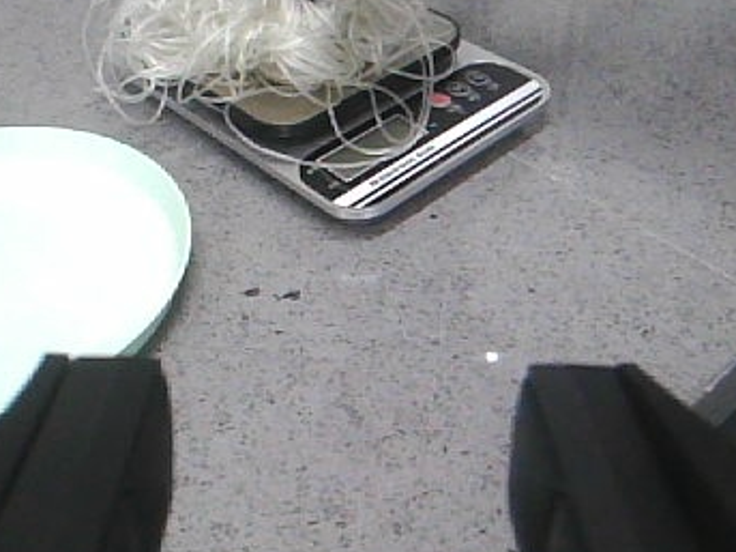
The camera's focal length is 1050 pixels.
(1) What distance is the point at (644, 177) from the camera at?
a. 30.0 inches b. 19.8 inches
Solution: b
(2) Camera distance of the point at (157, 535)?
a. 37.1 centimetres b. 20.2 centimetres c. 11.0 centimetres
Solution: c
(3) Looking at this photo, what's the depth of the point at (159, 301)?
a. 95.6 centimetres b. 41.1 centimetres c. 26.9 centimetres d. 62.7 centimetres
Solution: b
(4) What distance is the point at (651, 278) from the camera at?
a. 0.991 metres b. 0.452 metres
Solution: b
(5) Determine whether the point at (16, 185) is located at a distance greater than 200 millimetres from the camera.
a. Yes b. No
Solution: a
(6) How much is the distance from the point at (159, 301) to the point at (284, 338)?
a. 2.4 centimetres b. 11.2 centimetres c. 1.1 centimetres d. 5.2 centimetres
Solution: d
